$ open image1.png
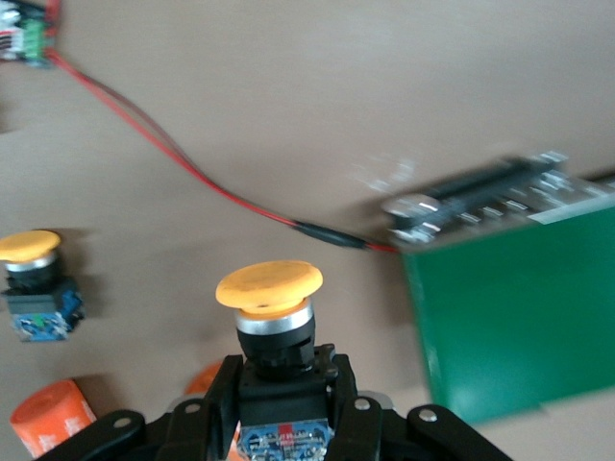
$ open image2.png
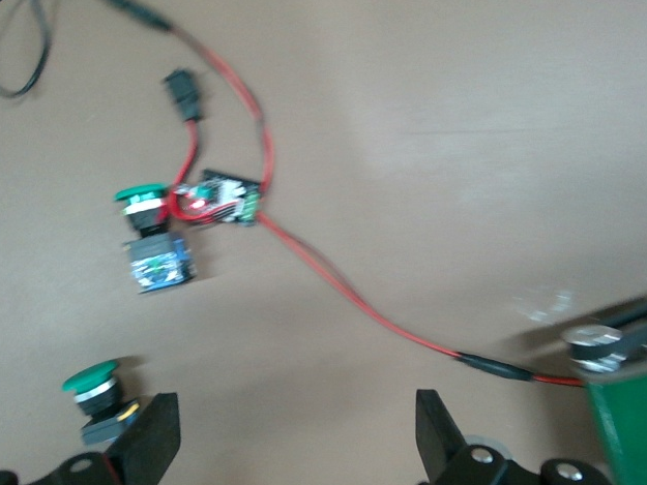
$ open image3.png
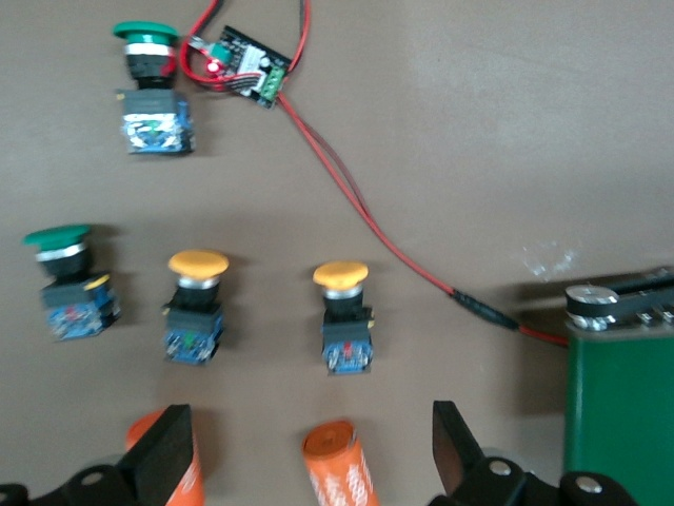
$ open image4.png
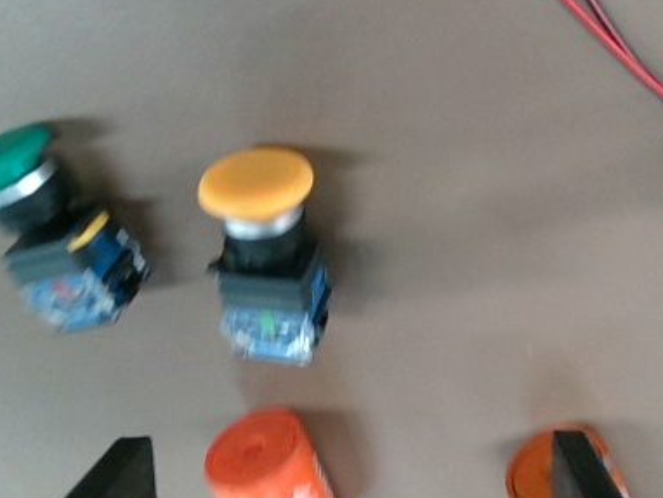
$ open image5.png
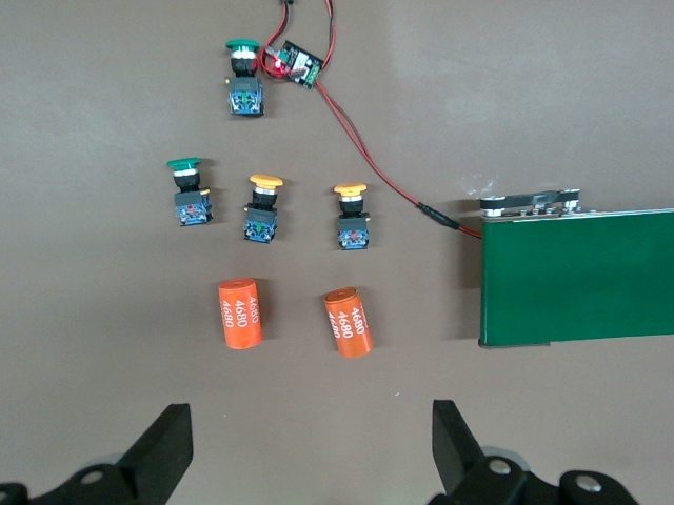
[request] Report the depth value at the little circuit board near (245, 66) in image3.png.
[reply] 26.7 centimetres
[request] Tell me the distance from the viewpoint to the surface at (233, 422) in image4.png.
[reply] 32.7 centimetres
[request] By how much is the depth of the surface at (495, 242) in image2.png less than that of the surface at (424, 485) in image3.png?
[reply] 4.7 centimetres
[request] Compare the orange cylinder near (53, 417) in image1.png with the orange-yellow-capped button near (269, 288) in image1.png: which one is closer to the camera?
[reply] the orange-yellow-capped button
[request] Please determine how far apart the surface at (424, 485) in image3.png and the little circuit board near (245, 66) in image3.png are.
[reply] 36.1 centimetres
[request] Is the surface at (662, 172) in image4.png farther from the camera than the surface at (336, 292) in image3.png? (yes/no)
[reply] no
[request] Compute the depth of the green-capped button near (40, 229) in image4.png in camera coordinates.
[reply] 26.7 centimetres
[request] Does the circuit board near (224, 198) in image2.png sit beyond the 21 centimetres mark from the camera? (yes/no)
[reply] yes
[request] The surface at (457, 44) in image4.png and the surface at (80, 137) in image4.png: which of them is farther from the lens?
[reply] the surface at (80, 137) in image4.png
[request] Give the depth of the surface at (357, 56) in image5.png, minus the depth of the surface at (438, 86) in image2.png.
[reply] 16.5 centimetres
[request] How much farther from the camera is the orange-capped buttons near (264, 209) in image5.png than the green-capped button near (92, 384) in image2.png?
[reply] 18.3 centimetres
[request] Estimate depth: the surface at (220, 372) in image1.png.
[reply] 14.3 centimetres
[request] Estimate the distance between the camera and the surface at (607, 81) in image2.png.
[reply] 29.6 centimetres
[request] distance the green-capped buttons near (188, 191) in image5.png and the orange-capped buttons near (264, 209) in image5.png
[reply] 9.3 centimetres
